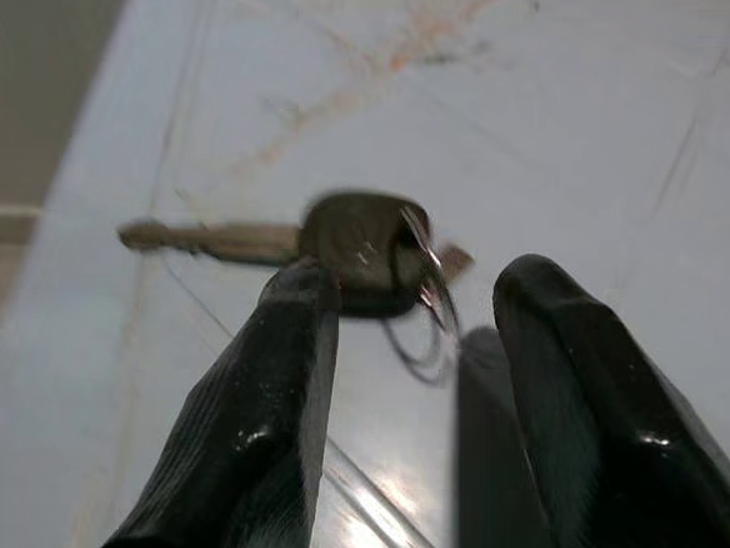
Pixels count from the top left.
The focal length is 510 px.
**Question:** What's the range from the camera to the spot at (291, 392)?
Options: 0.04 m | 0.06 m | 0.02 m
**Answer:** 0.06 m

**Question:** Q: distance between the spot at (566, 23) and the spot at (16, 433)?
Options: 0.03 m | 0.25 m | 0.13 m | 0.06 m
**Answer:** 0.25 m

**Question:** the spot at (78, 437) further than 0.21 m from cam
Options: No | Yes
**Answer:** No

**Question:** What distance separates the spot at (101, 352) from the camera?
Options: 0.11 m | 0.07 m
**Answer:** 0.11 m

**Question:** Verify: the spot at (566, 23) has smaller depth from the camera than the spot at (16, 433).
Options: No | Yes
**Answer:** No

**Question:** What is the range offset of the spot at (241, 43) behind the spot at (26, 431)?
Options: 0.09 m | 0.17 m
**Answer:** 0.09 m

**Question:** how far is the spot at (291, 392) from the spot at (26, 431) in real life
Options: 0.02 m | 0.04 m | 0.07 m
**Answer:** 0.07 m

